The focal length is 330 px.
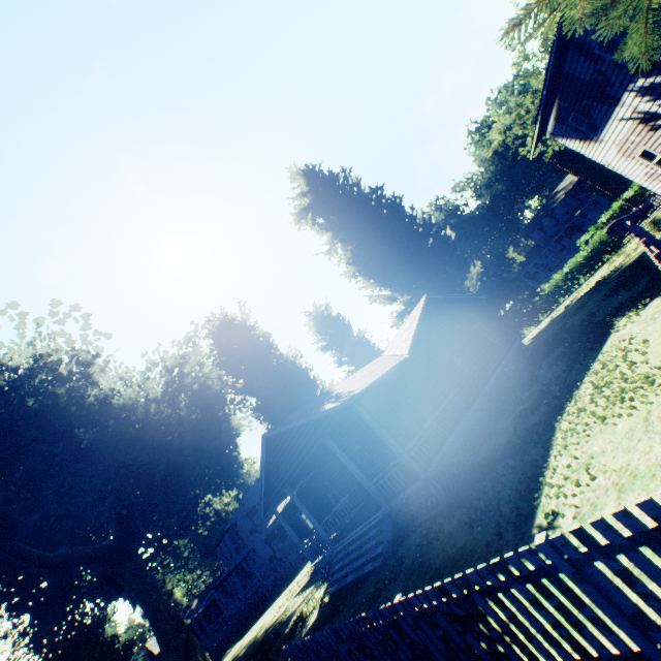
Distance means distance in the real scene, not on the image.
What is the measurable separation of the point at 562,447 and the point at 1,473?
84.9 feet

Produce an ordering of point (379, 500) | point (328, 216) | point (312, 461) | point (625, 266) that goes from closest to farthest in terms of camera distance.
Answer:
point (379, 500) → point (312, 461) → point (625, 266) → point (328, 216)

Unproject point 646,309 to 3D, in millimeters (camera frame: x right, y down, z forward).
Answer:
(9495, -637, 9945)

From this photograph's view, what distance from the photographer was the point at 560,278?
2875cm

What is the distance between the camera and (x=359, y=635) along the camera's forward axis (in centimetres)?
525

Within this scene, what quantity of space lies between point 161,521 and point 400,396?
22.8m

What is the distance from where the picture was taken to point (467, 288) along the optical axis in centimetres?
2258

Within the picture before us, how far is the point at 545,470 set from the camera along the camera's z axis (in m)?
7.08

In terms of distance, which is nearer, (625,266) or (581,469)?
(581,469)

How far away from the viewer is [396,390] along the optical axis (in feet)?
54.9

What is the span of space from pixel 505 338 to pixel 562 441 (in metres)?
15.0

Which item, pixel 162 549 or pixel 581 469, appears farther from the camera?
pixel 162 549

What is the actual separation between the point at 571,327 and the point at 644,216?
631 inches

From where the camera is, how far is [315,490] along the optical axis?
2358 cm

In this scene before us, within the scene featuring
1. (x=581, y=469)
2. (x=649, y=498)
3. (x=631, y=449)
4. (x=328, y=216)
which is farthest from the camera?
(x=328, y=216)

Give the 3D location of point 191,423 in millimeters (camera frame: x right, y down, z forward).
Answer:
(-11815, 7950, 28109)

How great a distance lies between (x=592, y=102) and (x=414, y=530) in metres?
19.3

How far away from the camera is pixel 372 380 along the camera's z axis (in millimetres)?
12547

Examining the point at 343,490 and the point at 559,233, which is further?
the point at 559,233

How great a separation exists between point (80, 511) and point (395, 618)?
20.4 m

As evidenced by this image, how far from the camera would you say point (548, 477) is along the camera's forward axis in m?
6.68

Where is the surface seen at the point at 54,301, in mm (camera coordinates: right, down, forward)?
(-21369, -2277, 25562)

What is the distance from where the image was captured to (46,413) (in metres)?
20.8
